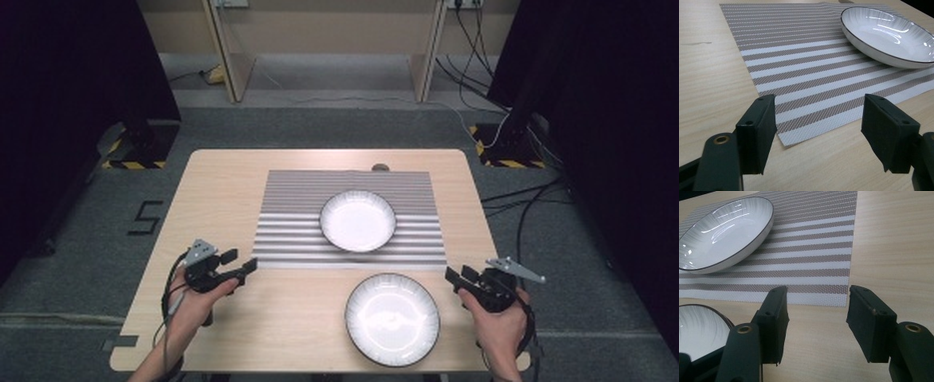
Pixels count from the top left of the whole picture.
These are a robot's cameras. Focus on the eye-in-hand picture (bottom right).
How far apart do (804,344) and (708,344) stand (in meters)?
0.094

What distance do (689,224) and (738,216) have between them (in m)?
0.181

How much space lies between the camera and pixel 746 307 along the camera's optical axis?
0.207 metres

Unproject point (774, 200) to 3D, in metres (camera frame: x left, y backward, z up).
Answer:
(0.068, -0.364, 0.181)

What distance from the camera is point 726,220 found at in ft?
1.107

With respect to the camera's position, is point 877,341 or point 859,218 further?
point 859,218

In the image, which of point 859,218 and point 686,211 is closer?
point 859,218

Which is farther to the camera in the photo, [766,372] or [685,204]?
[685,204]

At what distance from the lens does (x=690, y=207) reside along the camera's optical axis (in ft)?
1.656

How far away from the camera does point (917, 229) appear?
0.206 meters

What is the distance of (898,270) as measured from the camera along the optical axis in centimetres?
18.0

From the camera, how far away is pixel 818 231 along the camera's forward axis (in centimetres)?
25.7

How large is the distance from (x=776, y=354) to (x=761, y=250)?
8.56 inches

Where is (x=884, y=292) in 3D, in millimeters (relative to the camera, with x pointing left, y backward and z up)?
(-75, -170, -6)

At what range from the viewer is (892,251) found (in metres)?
0.197

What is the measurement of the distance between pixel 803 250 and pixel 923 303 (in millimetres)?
152

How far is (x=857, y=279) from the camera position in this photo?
7.38 inches

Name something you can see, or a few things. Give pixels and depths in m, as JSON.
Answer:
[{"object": "striped placemat", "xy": [813, 242], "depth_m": 0.245}]
